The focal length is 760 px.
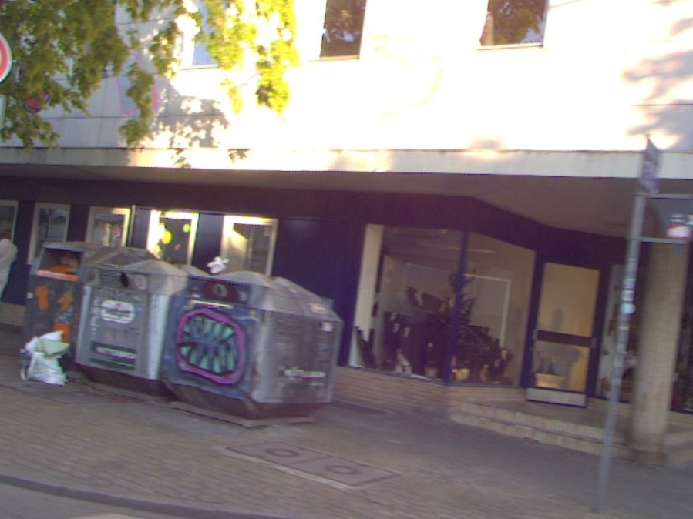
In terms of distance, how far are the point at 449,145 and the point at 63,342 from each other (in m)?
5.92

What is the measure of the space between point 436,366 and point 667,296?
11.5 feet

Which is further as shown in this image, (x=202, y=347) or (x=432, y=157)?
(x=432, y=157)

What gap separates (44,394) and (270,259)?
189 inches

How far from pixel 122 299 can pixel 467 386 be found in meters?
5.02

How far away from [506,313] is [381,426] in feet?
16.1

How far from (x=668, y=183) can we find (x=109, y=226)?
38.3 ft

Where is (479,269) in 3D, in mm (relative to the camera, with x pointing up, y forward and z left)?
(-193, 14841, -2622)

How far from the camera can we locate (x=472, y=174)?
9.19 meters

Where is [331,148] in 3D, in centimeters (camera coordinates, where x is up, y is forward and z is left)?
(171, 1239, 21)

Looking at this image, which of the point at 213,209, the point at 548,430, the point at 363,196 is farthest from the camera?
the point at 213,209

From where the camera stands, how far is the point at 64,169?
14.1 m

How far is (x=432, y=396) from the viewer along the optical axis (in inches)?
428

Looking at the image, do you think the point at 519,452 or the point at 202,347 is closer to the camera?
the point at 202,347

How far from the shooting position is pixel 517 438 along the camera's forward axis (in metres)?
10.1

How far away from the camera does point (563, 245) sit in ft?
40.4

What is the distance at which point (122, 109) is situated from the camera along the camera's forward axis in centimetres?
1545

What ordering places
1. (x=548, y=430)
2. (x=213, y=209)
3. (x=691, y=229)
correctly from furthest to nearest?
(x=213, y=209), (x=548, y=430), (x=691, y=229)

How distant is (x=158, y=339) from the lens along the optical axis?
9.00 metres

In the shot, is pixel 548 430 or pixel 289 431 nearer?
pixel 289 431

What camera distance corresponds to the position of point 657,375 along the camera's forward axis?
30.3 ft

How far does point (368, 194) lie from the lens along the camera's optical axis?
11942 mm

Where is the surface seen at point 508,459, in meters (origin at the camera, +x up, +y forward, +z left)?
(-2.24, 8.66, -1.90)
